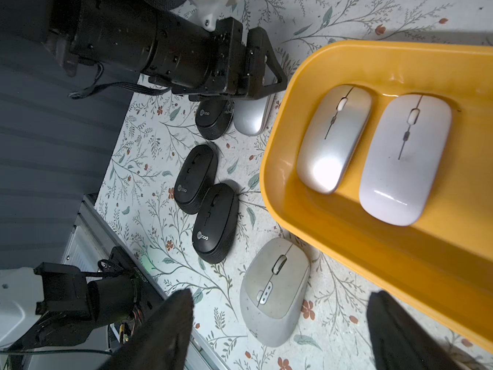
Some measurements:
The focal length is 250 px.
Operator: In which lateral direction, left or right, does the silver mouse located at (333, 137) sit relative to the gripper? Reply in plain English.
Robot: It's right for the silver mouse located at (333, 137).
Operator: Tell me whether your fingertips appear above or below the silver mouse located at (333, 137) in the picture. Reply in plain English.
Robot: The fingertips appear below the silver mouse located at (333, 137) in the picture.
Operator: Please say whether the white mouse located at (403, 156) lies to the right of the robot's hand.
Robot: Yes.
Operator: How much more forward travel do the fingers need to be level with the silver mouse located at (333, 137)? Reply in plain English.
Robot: I'd say 6.8 in.
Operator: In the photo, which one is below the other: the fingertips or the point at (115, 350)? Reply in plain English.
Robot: In the photo, the point at (115, 350) is below the fingertips.
